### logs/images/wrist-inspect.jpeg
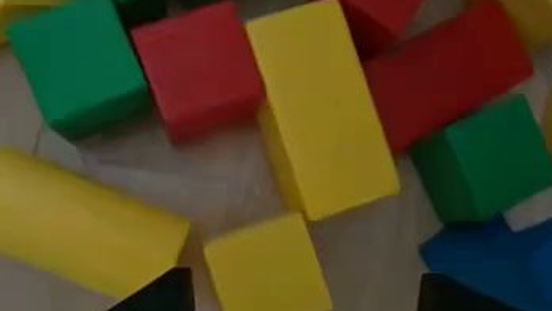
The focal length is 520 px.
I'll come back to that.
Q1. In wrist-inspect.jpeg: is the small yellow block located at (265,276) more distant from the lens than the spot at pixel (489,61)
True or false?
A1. False.

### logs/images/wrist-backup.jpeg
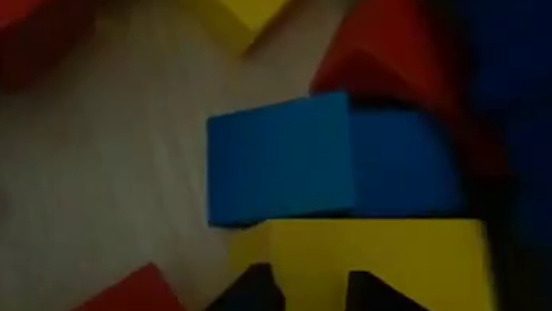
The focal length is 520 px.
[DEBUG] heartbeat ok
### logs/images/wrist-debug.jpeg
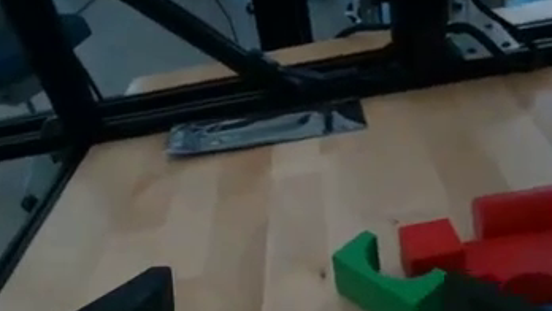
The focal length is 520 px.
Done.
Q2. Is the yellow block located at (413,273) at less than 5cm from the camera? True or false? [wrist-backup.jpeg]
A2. False.

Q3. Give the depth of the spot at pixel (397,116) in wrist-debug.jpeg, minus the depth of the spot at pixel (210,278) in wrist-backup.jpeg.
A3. 34.7cm.

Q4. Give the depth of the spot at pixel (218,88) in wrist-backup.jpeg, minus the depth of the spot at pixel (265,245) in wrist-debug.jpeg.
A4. -21.0cm.

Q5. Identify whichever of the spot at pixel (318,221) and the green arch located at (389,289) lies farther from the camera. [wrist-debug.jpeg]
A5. The spot at pixel (318,221).

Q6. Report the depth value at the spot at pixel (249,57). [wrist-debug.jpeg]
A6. 50.9cm.

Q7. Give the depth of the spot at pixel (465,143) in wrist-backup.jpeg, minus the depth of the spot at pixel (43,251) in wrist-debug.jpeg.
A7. -25.5cm.

